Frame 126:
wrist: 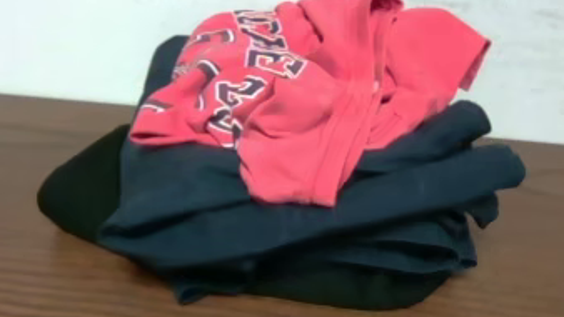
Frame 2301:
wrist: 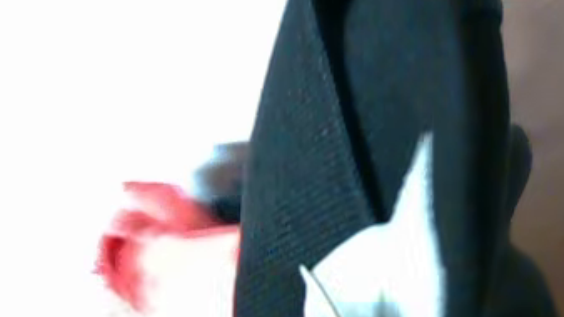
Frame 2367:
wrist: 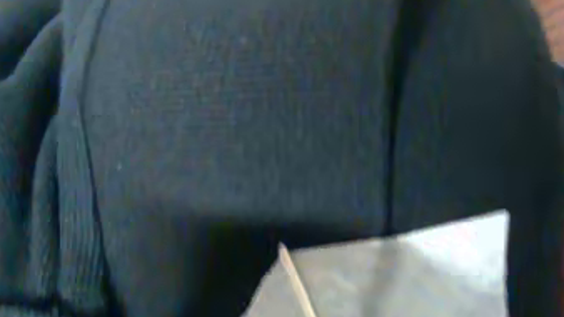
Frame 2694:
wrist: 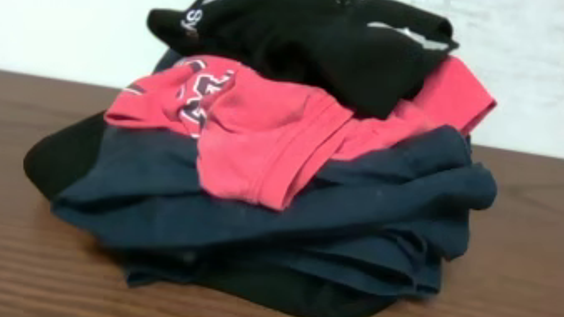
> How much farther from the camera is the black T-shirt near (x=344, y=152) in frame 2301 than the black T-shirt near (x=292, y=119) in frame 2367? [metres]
0.027
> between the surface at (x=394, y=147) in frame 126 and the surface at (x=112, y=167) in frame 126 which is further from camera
surface at (x=112, y=167) in frame 126
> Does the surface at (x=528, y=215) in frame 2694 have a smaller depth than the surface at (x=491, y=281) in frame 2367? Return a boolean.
false
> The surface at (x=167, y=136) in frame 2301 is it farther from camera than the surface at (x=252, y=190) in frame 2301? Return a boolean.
true
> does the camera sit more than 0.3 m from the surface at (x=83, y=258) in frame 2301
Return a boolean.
true
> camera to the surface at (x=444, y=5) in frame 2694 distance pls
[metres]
0.551
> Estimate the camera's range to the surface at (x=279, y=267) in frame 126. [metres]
0.349
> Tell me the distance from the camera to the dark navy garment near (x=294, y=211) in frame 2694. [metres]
0.306
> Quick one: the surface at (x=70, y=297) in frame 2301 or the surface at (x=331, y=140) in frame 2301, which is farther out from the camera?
surface at (x=70, y=297) in frame 2301
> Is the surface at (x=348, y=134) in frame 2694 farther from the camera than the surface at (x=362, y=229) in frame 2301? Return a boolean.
true
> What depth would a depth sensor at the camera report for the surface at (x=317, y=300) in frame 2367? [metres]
0.068
